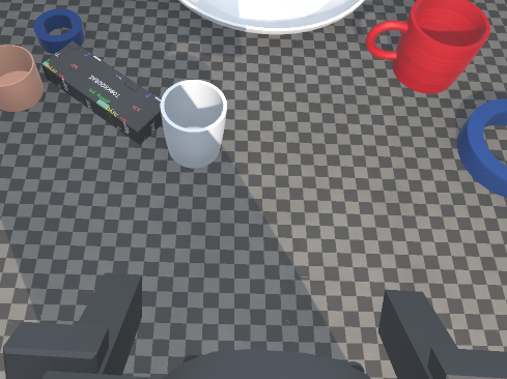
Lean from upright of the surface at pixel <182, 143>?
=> roughly 3°
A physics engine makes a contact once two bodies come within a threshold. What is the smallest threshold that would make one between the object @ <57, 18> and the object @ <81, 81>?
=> roughly 0.8 centimetres
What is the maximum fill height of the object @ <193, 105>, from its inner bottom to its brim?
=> roughly 6.4 centimetres
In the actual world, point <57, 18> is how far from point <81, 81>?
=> roughly 10.8 centimetres
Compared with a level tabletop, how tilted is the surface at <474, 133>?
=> roughly 0°
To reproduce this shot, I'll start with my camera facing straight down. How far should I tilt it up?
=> roughly 30°
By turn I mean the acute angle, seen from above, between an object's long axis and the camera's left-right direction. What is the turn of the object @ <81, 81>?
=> roughly 36°
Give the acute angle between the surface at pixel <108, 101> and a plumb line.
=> roughly 89°
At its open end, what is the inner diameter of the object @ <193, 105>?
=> roughly 5.3 centimetres
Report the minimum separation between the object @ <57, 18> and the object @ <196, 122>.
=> roughly 15.6 centimetres
